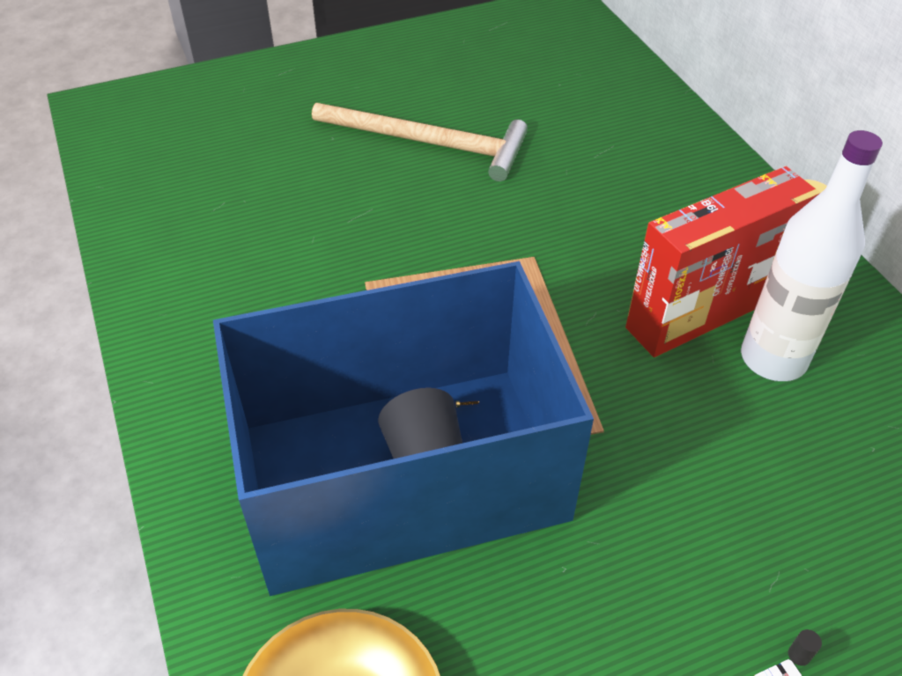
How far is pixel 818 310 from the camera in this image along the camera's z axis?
938 millimetres

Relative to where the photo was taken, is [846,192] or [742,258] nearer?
[846,192]

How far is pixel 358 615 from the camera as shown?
804 millimetres

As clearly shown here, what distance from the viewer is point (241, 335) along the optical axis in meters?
0.867

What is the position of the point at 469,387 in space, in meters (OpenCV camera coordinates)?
(0.021, 0.055, 1.010)

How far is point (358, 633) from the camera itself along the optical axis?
0.808 meters

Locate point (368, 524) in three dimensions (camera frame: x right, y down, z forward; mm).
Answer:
(-72, 164, 803)

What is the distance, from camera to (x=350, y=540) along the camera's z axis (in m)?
0.814

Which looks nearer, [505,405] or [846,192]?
[846,192]

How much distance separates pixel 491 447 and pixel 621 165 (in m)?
0.647

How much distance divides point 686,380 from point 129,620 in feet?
3.355

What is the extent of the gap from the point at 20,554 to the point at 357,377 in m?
0.967

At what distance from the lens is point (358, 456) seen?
3.114 ft

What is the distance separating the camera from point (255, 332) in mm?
869

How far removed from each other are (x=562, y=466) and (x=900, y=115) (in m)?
0.593

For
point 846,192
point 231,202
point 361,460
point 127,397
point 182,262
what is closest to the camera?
point 846,192

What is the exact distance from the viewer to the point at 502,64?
144.7 centimetres

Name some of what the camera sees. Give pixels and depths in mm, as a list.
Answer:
- bottle (811, 268): 899 mm
- hammer (432, 135): 1290 mm
